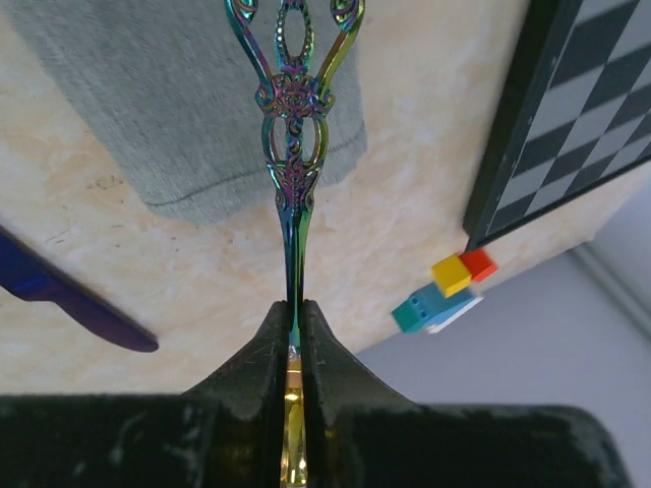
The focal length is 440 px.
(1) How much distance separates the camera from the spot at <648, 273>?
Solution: About 58.1 cm from the camera.
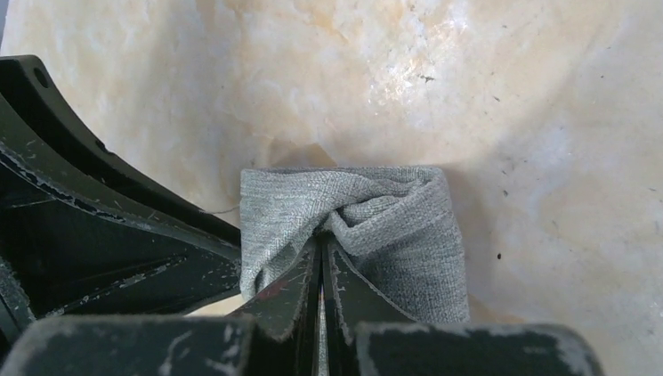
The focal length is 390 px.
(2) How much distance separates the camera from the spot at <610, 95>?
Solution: About 10.0 cm from the camera.
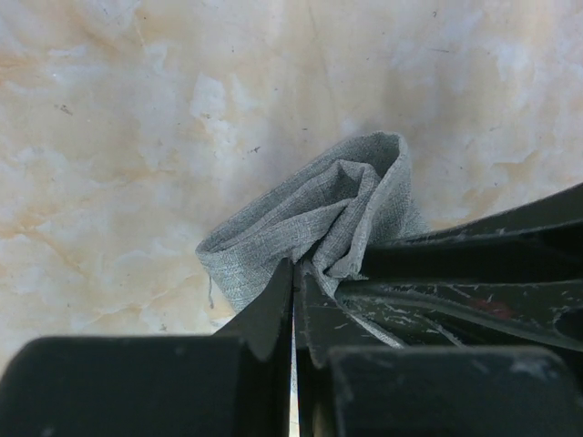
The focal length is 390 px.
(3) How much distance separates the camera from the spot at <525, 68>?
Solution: About 19.2 cm from the camera.
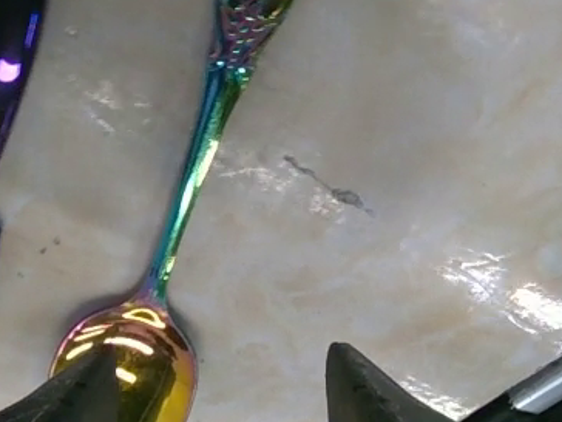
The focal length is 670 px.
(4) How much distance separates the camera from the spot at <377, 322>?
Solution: About 18.8 cm from the camera.
